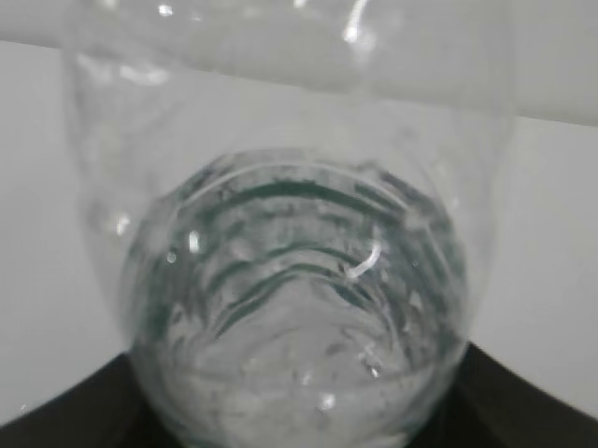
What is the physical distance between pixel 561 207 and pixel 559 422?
29.5cm

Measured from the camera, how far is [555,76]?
40.8 centimetres

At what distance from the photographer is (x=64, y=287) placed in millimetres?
263

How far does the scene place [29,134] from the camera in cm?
39.9

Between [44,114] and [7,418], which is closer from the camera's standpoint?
[7,418]

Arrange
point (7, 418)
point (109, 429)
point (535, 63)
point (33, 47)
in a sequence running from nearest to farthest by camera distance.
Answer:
point (109, 429)
point (7, 418)
point (535, 63)
point (33, 47)

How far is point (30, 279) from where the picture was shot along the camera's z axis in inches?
10.52

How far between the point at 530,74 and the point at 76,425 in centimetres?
44.8

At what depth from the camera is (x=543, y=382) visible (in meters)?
0.215

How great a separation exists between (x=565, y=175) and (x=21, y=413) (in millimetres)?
374

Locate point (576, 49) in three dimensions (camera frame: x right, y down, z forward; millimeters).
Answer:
(231, -133, 389)

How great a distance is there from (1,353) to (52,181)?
0.501ft

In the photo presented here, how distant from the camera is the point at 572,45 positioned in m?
0.387

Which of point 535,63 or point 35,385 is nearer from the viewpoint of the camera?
point 35,385

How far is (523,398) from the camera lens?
70 mm

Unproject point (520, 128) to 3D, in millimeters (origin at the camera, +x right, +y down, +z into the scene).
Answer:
(194, -70, 409)

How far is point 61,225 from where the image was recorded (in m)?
0.305

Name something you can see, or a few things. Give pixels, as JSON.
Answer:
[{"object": "bottle", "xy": [299, 308]}]
